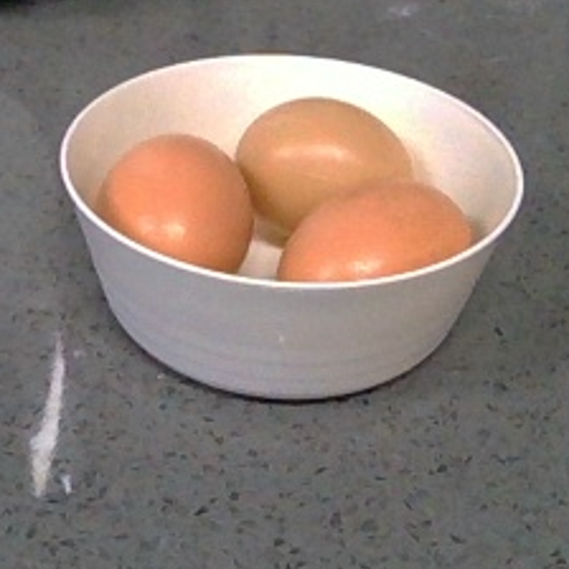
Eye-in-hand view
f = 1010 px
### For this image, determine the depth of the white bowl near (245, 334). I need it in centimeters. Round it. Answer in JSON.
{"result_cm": 23}

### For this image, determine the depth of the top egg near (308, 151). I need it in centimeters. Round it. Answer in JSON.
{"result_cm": 28}

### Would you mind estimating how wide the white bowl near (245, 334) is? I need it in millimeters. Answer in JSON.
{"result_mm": 106}

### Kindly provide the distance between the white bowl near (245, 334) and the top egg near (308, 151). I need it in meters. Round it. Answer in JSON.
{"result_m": 0.07}

